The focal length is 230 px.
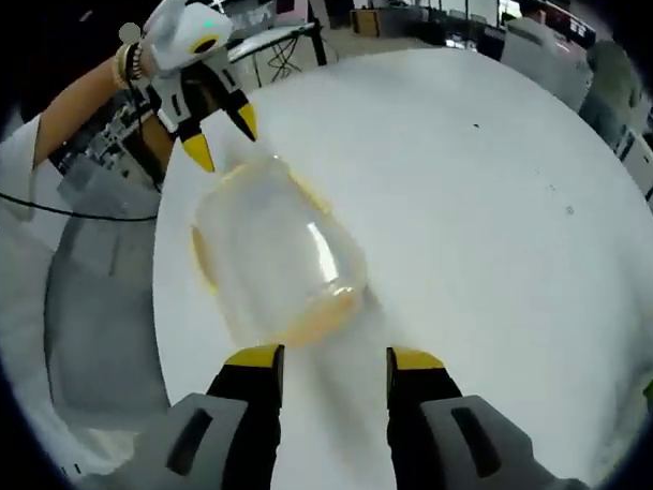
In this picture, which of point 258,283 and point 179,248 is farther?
point 179,248

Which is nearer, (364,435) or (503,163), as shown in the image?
(364,435)

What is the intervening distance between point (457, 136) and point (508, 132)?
129 mm

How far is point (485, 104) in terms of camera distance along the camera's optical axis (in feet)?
1.047

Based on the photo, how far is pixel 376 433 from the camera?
0.468 ft

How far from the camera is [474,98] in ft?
1.100

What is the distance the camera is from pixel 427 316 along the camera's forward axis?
7.24 inches

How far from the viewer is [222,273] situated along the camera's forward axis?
252 mm

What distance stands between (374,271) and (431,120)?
28.4 centimetres

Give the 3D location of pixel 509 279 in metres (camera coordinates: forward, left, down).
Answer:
(0.176, -0.188, 0.035)

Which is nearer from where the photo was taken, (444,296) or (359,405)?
(359,405)

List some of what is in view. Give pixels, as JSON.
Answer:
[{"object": "container", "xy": [275, 255]}, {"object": "grey chair", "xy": [91, 310]}]

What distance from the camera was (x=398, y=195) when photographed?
251 millimetres

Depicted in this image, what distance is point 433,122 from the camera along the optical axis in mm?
306

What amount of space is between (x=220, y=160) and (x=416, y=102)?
386mm

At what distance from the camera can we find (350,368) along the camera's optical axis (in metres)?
0.178

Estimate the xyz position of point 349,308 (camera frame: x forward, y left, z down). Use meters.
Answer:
(0.204, -0.021, 0.058)

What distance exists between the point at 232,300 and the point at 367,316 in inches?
5.78
